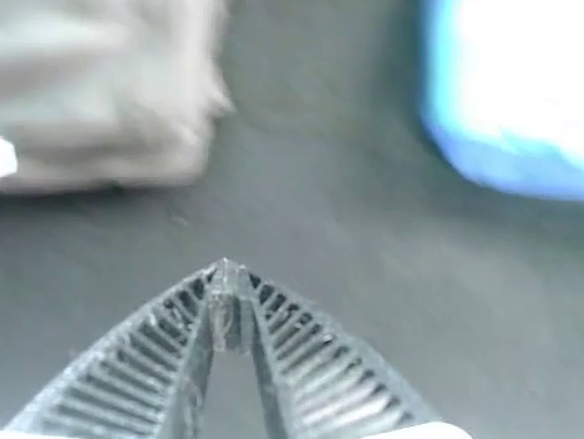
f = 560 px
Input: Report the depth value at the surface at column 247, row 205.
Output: 21.4 centimetres
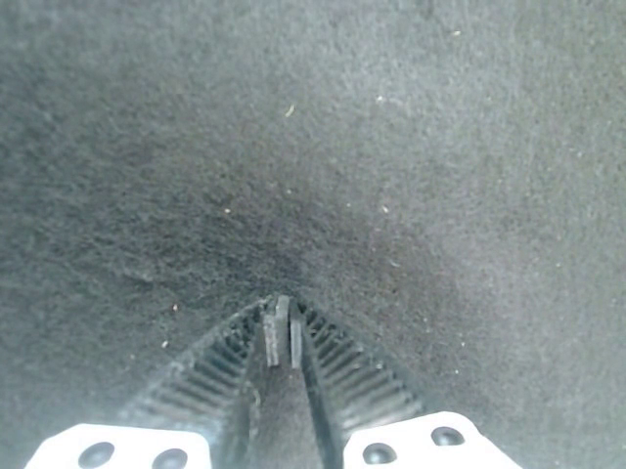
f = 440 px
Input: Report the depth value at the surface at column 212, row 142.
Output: 12.2 centimetres
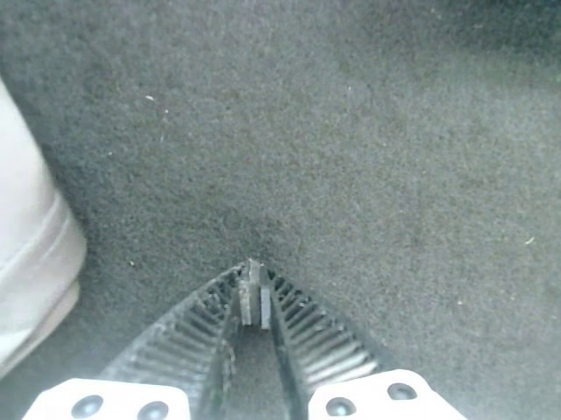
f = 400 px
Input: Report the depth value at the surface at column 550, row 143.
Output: 12.4 centimetres
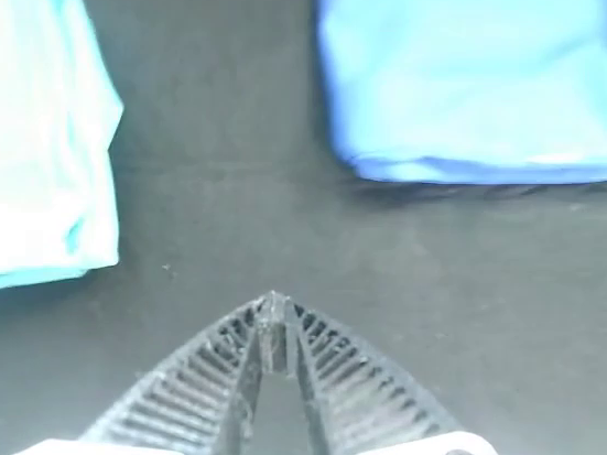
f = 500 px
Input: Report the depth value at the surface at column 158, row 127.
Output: 26.0 centimetres
